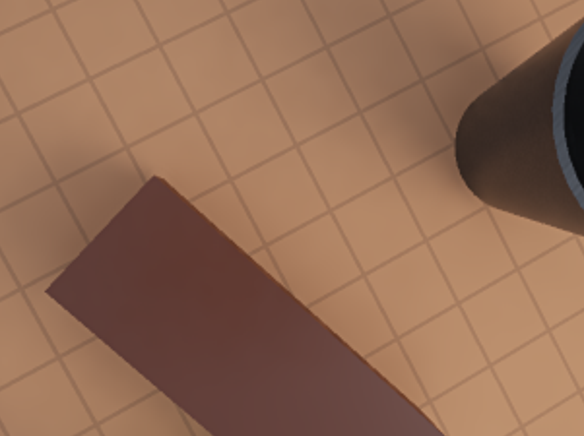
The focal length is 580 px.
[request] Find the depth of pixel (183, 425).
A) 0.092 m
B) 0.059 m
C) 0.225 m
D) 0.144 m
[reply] C
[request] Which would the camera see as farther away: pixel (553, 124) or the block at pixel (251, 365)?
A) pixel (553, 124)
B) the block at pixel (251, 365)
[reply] B
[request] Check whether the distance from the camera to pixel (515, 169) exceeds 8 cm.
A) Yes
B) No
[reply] A
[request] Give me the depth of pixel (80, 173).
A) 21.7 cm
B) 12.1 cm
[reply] A
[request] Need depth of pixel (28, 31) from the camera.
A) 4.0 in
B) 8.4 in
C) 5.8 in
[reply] B
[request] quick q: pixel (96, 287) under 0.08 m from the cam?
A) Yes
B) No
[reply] B
